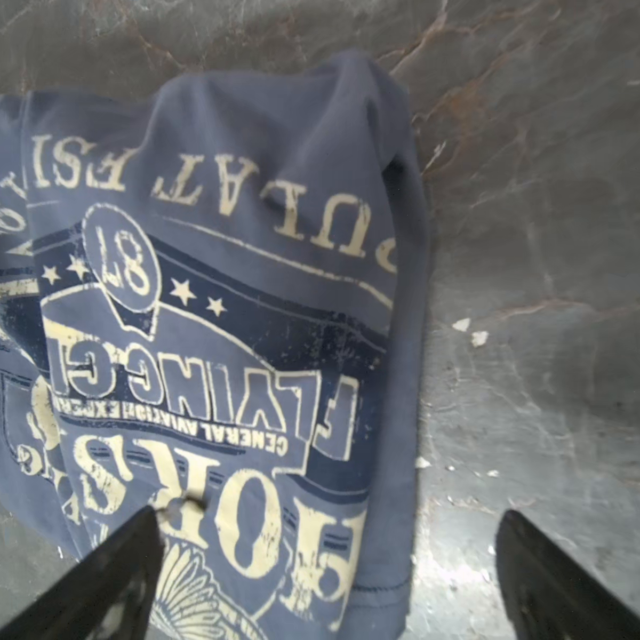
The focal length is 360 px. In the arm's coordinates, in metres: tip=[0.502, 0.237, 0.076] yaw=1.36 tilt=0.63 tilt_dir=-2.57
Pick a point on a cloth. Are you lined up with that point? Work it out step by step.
Cloth: pixel (183, 292)
Spot straight below the gripper: (392, 449)
Error right in the image ≈ -0.065 m
Error up in the image ≈ 0.058 m
Image right, in the arm's axes = (cos(yaw), sin(yaw)) = (cos(1.36), sin(1.36)) = (0.209, 0.978)
Image up, in the arm's axes = (-sin(yaw), cos(yaw)) = (-0.978, 0.209)
Move = error right × image right + error up × image up = -0.065 × (0.209, 0.978) + 0.058 × (-0.978, 0.209) = (-0.070, -0.051) m
Target = tip + move = (0.502, 0.237) + (-0.070, -0.051) = (0.432, 0.186) m
Length of the move = √((-0.070)² + (-0.051)²) = 0.087 m
Lined up (within 0.02 m)? 0.087 ≥ 0.02, so no
